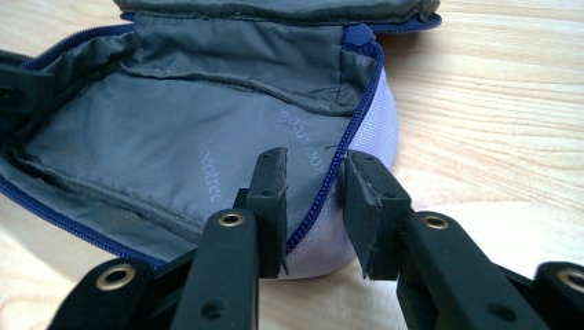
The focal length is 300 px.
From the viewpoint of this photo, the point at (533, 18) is 20.1cm away.
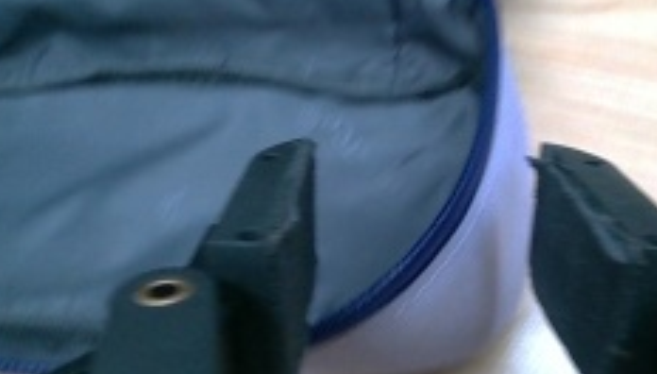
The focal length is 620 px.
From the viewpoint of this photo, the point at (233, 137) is 18.0cm away.
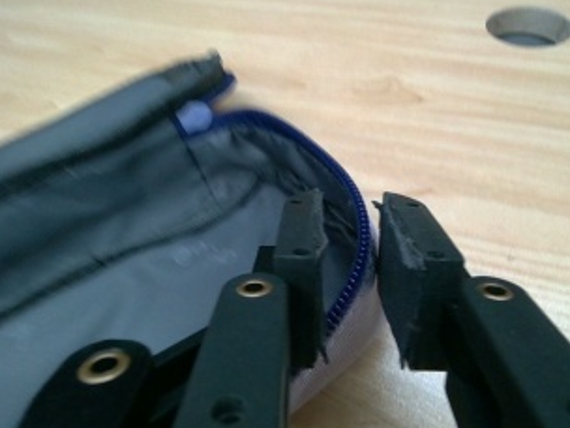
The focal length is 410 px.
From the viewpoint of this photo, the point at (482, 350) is 6.0cm away.
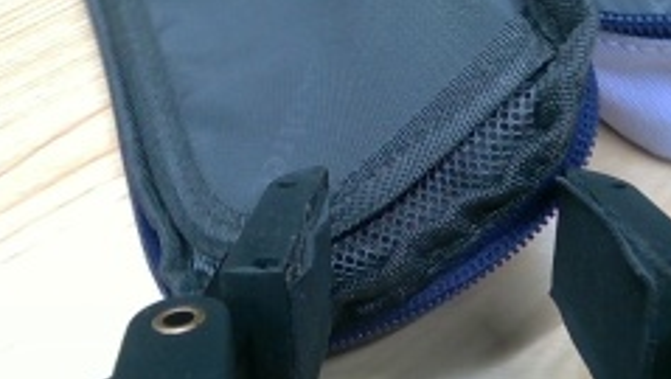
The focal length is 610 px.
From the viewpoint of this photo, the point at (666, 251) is 6.9cm away.
